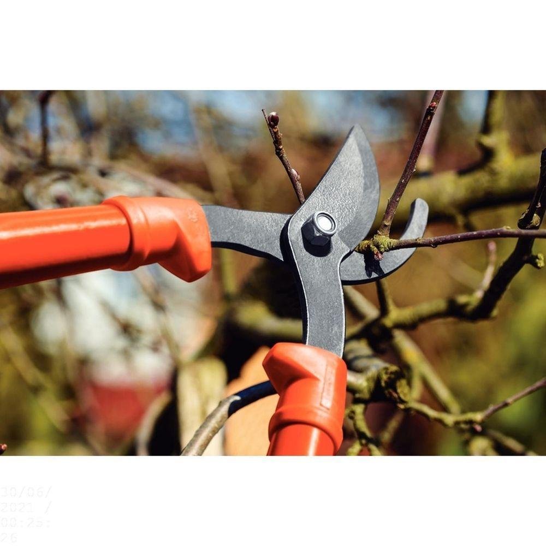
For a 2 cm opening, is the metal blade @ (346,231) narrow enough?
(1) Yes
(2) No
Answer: 2
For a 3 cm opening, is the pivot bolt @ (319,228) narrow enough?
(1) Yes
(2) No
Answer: 1
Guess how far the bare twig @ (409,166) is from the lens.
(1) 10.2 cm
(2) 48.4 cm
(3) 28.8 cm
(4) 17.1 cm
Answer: 2
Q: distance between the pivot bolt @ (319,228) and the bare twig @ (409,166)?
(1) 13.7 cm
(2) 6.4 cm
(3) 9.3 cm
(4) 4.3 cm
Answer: 2
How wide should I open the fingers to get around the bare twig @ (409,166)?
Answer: 0.5 cm.
